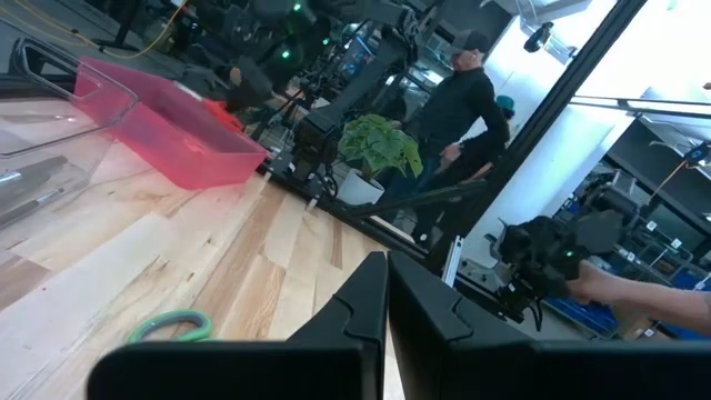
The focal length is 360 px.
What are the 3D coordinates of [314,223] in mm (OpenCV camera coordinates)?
(-81, 40, 676)

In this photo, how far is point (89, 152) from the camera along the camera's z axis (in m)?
0.366

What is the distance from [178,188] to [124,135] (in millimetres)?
114

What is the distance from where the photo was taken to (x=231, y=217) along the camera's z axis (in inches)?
20.30

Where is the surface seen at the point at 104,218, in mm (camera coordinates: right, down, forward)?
(-258, 16, 363)

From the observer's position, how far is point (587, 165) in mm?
3577

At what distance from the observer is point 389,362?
434 mm

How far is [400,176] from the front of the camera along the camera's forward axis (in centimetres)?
84.2

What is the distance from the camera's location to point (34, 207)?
0.321 meters

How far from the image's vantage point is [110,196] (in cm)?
40.0

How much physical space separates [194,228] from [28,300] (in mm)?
197

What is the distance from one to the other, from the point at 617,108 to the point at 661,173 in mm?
1261

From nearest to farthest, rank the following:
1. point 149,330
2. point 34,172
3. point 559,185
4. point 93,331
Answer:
point 93,331, point 149,330, point 34,172, point 559,185

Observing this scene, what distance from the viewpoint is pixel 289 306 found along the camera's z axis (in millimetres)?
416

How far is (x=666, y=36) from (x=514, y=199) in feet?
6.010

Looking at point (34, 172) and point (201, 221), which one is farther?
point (201, 221)

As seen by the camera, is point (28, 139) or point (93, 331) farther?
point (28, 139)

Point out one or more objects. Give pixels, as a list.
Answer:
- person [461, 100]
